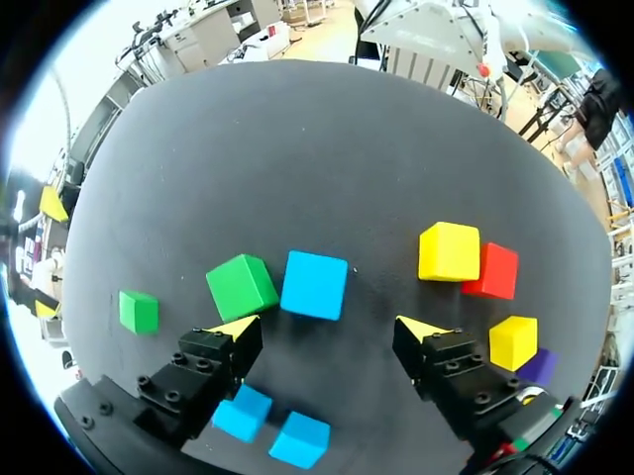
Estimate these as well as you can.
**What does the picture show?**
It shows a wide-angle view of a robot gripper above a dark table with several colorful blocks.

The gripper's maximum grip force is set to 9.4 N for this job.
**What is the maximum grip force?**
The maximum grip force is 9.4 N.

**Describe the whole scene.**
A black two-jaw gripper with yellow tips is held over a dark grey table with colored blocks scattered on it. The blocks are blue, green, yellow, red and purple. A cluttered, brightly lit workspace with equipment and furniture surrounds the table.

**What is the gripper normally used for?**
It is used for grasping and moving objects.

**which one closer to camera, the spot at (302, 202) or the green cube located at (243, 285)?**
the green cube located at (243, 285)

